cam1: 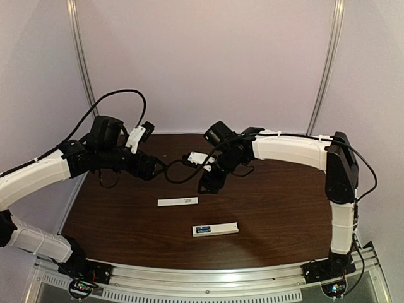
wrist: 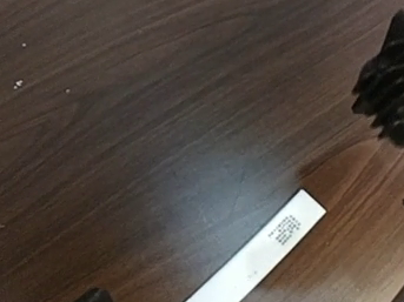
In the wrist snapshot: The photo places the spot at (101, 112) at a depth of 359 millimeters.
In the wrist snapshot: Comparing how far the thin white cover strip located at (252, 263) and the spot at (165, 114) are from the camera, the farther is the spot at (165, 114).
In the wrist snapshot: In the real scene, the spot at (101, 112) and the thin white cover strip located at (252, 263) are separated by 188 millimeters, point to point.
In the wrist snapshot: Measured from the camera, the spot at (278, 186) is 335 millimeters away.
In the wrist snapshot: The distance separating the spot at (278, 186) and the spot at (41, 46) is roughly 278 millimeters.
